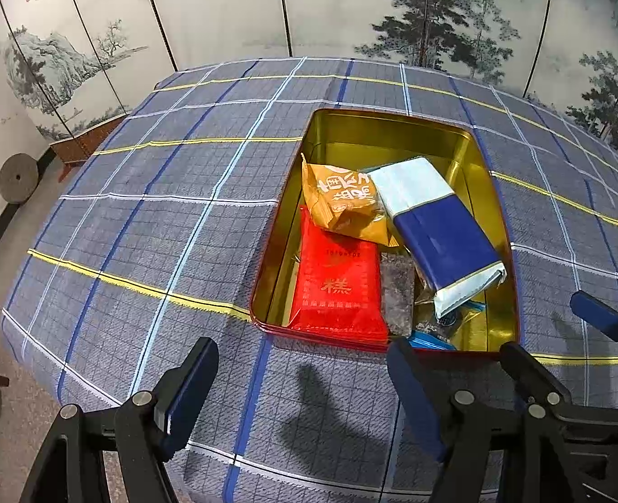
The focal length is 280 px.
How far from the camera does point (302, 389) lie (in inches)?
6.95

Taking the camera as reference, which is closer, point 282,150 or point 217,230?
point 217,230

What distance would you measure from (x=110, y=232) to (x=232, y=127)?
215mm

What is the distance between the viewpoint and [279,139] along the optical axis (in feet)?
1.069

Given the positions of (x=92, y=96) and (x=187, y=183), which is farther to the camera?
(x=92, y=96)

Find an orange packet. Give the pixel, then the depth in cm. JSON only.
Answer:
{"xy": [344, 205], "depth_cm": 16.7}

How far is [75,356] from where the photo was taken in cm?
19.1

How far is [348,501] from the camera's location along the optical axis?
127mm

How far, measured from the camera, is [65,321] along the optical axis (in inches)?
8.34

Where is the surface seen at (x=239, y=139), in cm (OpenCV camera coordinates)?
(-9.0, -14.7, 33.7)

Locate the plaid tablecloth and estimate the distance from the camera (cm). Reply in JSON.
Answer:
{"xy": [132, 241], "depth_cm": 25.9}

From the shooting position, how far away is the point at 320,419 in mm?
164

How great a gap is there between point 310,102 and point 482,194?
279mm

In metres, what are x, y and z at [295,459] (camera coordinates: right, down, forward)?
(-0.008, 0.138, 0.149)

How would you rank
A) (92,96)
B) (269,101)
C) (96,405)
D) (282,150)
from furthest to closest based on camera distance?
(92,96), (269,101), (282,150), (96,405)

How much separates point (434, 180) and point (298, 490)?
238 mm

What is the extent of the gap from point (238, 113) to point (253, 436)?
0.406m

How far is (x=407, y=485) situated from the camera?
0.130 m

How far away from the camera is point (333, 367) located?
18.4cm
